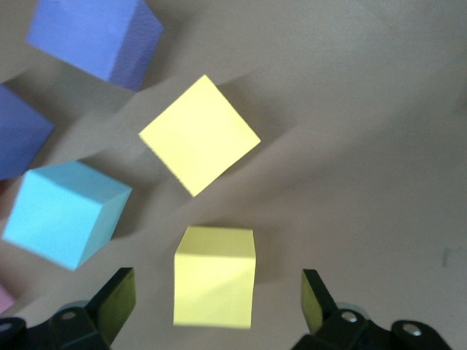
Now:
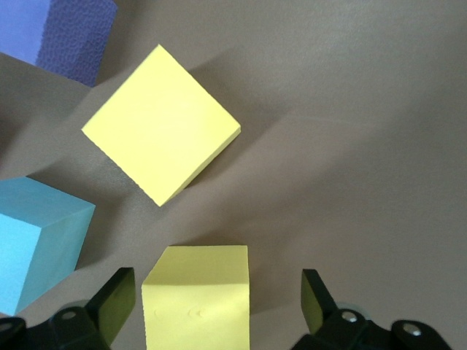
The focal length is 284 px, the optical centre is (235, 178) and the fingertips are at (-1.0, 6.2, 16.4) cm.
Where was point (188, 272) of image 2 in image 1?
[208, 247]
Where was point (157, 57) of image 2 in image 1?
[202, 83]
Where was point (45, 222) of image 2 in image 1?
[103, 200]
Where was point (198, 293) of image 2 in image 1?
[215, 263]
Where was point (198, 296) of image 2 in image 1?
[217, 265]
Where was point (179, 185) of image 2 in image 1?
[211, 182]
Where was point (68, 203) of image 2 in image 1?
[113, 186]
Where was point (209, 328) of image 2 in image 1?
[222, 292]
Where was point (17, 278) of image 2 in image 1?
[78, 242]
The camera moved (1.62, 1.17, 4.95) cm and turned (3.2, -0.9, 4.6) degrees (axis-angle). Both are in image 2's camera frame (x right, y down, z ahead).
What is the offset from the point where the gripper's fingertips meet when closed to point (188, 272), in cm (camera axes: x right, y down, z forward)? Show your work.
Match in image 1: (208, 247)
Lens distortion: small
Corrected for the turn = (208, 247) rotated by (-3.2, 0.9, -4.6) degrees = (218, 266)
Parallax in x = 218 - 188 = 30 px
Pixels from centre = 218 - 235 = -17 px
Depth = (focal length * move right - pixels from centre * move ahead) / parallax = (284 * 1.62 - (-17) * 4.95) / 30 = (460.08 - (-84.15)) / 30 = 544.23 / 30 = 18.1 cm
Right of the camera = (x - centre x) * depth / focal length = (188 - 235) * 18.1 / 284 = -3.0 cm
Down from the camera = (y - centre y) * depth / focal length = (272 - 178) * 18.1 / 284 = 6.0 cm
From the fingertips = (right, down, depth) - fingertips = (-3.0, 6.0, 18.1) - (-1.0, 6.2, 16.4) = (-2.0, -0.2, 1.7) cm
Is that point where the fingertips would close? no
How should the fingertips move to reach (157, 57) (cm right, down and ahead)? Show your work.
Match in image 1: (202, 83)
Lens distortion: small
Corrected for the turn = (202, 83) rotated by (-3.2, 0.9, -4.6) degrees = (200, 103)
Parallax in y = 103 - 57 = 46 px
Pixels from centre = 103 - 178 = -75 px
Depth = (focal length * move down - pixels from centre * move ahead) / parallax = (284 * 1.17 - (-75) * 4.95) / 46 = (332.28 - (-371.25)) / 46 = 703.53 / 46 = 15.3 cm
Right of the camera = (x - centre x) * depth / focal length = (157 - 235) * 15.3 / 284 = -4.2 cm
Down from the camera = (y - centre y) * depth / focal length = (57 - 178) * 15.3 / 284 = -6.5 cm
From the fingertips = (right, down, depth) - fingertips = (-4.2, -6.5, 15.3) - (-1.0, 6.2, 16.4) = (-3.2, -12.7, -1.1) cm
Is that point where the fingertips would close? no
